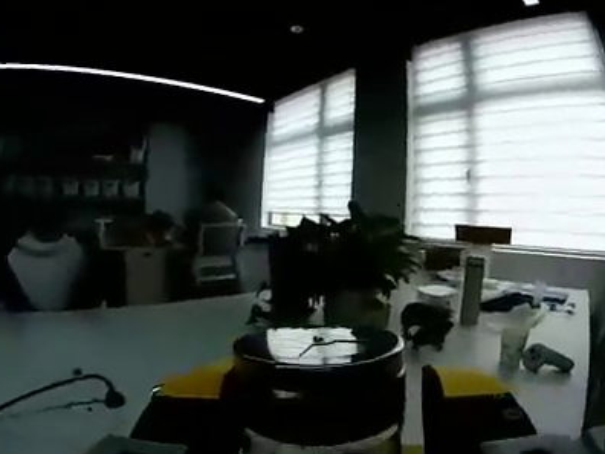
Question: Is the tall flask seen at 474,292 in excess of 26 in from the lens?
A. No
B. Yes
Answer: B

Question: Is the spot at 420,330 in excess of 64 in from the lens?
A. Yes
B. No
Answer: B

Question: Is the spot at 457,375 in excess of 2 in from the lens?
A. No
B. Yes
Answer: B

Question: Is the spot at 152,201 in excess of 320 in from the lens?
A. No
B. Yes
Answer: A

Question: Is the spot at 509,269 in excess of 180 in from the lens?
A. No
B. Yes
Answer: A

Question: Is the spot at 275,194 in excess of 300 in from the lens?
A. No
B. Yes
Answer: A

